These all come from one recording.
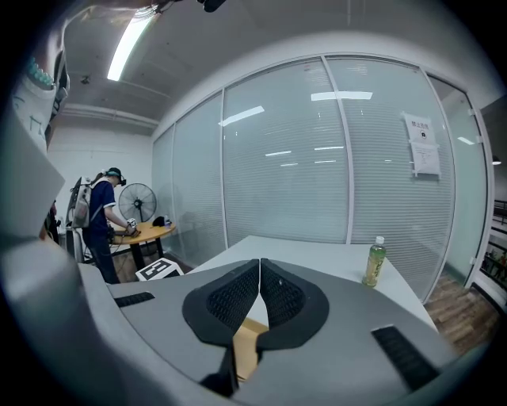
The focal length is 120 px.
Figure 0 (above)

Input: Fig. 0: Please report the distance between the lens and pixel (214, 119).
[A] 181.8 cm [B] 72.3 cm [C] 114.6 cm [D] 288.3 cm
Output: [C]
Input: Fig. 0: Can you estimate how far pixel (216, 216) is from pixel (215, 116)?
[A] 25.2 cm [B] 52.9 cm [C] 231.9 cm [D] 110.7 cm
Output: [D]
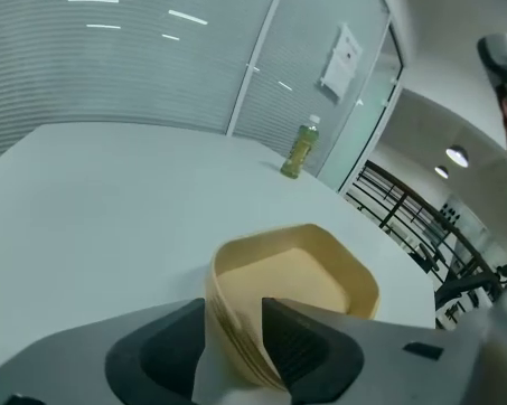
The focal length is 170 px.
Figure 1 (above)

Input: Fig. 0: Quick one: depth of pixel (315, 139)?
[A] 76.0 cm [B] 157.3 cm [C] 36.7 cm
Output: [A]
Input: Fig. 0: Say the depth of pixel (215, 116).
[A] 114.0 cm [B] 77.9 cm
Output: [A]
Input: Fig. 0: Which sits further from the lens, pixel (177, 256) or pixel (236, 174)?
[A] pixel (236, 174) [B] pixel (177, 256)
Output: [B]
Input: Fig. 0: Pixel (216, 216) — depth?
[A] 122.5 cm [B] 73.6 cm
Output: [A]
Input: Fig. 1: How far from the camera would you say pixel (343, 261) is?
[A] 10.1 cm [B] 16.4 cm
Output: [B]
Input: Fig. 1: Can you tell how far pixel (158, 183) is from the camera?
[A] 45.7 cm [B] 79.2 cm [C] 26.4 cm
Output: [C]
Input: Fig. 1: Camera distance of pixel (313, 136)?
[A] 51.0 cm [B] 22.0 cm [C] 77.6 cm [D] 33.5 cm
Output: [A]
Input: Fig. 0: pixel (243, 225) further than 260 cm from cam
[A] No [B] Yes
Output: [A]
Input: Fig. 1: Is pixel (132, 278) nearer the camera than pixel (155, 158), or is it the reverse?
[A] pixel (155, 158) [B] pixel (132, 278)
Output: [B]
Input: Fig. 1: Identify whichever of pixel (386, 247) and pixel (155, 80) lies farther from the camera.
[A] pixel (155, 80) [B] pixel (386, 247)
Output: [A]
